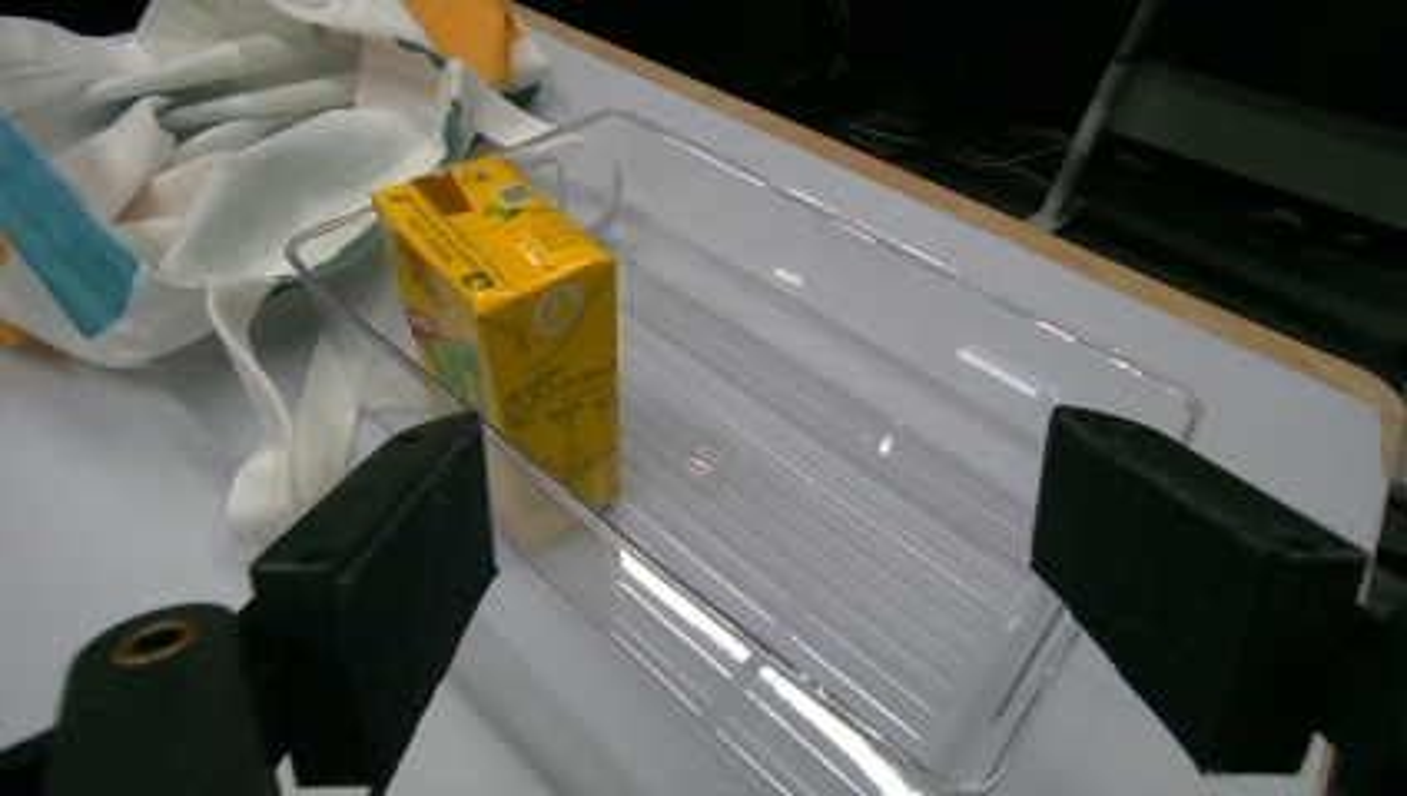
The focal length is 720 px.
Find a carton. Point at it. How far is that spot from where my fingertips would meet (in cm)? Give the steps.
Where the fingertips would meet: at (759, 440), depth ≈ 11.2 cm
Carton: at (516, 349), depth ≈ 18.5 cm
Forward = object depth − fingertip depth = 18.5 − 11.2 = 7.3 cm
Right of the fingertips ≈ -5.6 cm
Down from the fingertips ≈ -1.9 cm
Distance = √(forward² + right² + down²) = √(7.3² + (-5.6)² + (-1.9)²) = 9.4 cm
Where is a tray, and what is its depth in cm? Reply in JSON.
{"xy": [1066, 353], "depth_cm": 25.7}
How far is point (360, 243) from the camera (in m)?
0.302
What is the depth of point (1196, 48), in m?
1.466
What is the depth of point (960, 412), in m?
0.314
